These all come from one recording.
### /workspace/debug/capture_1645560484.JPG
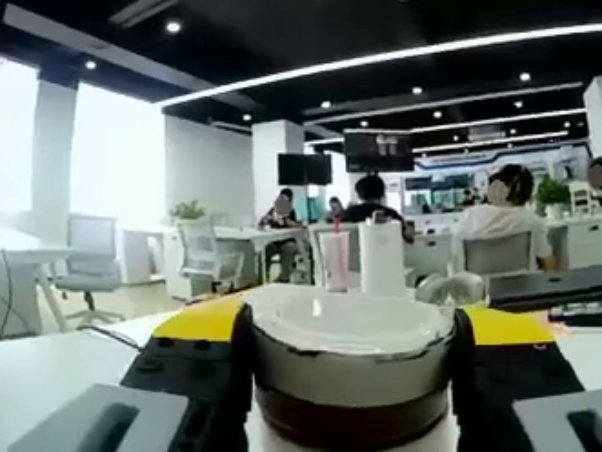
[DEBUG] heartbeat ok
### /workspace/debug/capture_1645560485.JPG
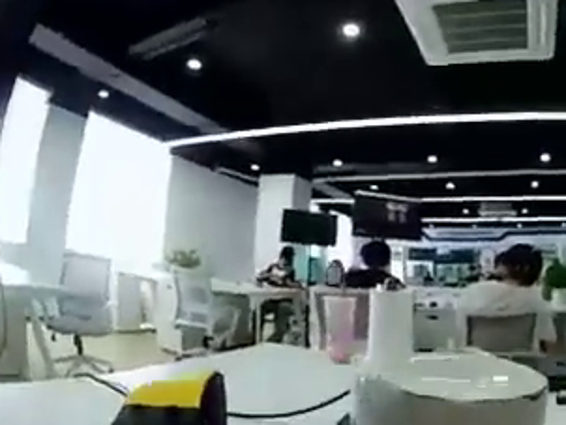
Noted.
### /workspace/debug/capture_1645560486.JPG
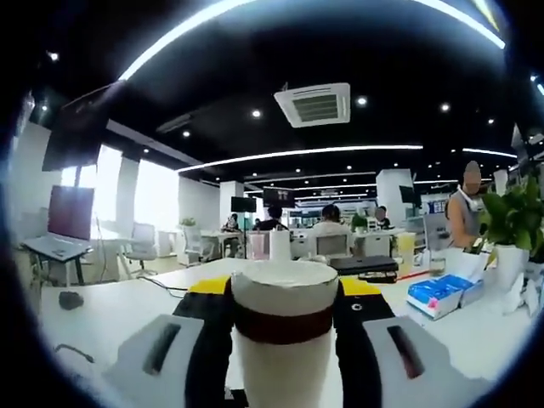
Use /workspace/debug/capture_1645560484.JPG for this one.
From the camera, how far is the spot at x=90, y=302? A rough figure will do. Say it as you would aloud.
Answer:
two hundred fifty centimetres
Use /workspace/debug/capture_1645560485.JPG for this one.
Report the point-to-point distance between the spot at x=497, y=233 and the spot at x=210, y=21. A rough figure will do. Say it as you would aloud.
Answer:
four hundred eight centimetres
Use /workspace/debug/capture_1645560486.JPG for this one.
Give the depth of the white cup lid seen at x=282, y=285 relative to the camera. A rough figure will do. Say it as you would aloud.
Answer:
eight centimetres
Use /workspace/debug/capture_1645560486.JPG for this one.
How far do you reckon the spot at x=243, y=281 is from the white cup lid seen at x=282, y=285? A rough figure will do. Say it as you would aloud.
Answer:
two centimetres
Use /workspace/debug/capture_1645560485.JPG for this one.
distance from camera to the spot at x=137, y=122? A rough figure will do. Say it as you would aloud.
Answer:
five hundred three centimetres
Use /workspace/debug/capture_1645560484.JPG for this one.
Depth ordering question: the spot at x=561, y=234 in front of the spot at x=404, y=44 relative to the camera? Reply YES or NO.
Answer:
YES
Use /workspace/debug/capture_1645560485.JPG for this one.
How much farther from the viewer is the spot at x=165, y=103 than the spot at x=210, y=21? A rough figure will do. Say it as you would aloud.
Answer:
one hundred twenty-three centimetres
